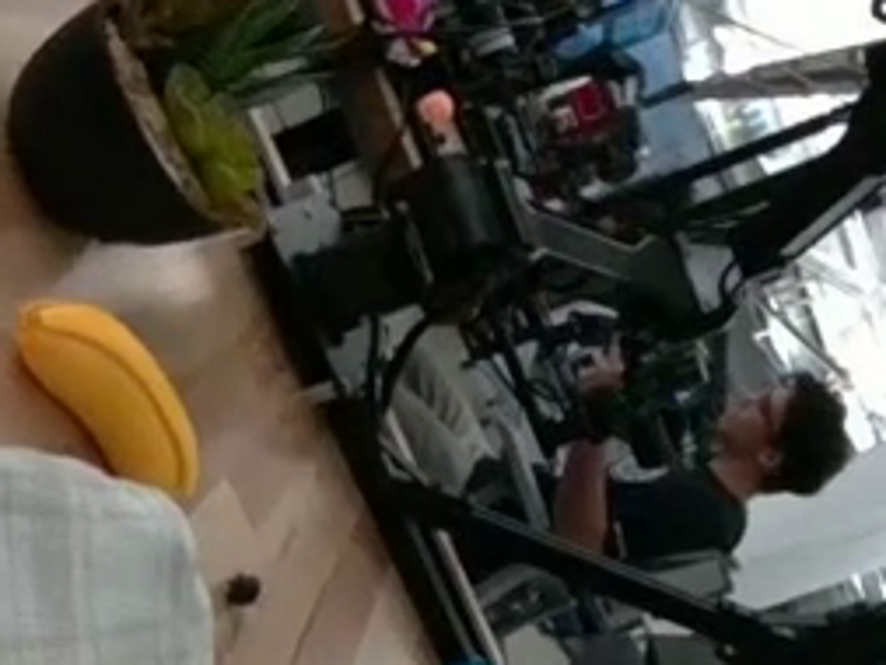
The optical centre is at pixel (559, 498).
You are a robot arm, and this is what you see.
Prompt: What is the position of the banana in centimetres, measured from the camera along the axes x right, y down, z forward?
Response: (-17.0, -5.1, 40.9)

Prompt: Please provide the camera-relative position of the small potted plant as an (x, y, z) triple in centimetres, using the convention x right, y down, z forward.
Response: (-15.8, -18.8, 47.5)

